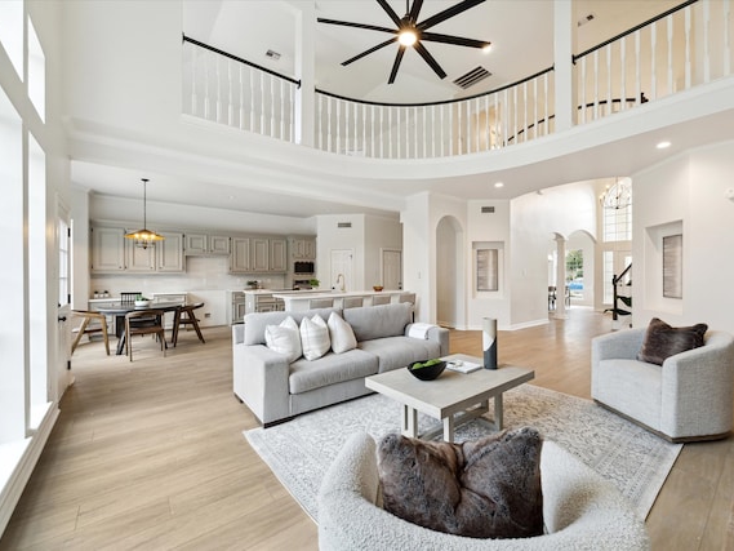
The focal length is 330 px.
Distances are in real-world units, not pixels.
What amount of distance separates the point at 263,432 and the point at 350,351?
1.05 m

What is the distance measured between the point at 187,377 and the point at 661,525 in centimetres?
432

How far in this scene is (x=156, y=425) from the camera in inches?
110

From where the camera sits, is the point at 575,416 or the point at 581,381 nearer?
the point at 575,416

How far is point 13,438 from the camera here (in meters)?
2.03

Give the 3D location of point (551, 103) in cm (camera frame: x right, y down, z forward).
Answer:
(405, -375, 700)

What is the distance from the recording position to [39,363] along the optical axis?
2616 mm

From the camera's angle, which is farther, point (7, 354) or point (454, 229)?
point (454, 229)

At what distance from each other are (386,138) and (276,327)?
245 inches

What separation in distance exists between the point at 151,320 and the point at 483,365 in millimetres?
5084

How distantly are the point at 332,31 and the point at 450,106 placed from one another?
7.48 ft

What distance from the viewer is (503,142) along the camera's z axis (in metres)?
4.86

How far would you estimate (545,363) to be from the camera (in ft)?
13.9

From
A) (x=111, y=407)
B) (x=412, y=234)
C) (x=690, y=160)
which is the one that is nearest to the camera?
(x=111, y=407)

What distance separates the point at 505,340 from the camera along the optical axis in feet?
19.0

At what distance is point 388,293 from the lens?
6165 mm

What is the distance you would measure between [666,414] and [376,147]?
7.10 meters

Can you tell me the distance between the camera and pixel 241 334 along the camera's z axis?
3.39 m

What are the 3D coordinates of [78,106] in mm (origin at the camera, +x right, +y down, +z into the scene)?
(-2871, -1688, 3448)

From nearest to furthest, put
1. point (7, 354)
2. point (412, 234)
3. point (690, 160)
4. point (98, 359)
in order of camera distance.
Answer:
point (7, 354), point (690, 160), point (98, 359), point (412, 234)

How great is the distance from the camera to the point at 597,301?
955cm

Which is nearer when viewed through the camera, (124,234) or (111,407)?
(111,407)

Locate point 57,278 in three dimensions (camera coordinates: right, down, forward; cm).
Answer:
(-283, 2, 318)
